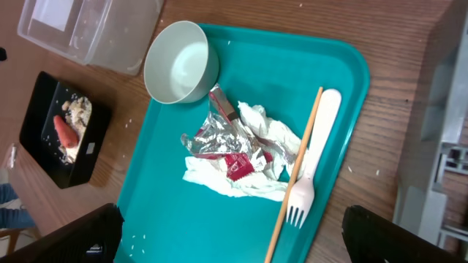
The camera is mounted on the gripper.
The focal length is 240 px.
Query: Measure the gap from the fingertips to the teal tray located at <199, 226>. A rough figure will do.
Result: 10 in
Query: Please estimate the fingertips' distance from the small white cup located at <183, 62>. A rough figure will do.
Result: 13 in
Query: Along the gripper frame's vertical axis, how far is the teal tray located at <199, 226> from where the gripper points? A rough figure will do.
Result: 7 in down
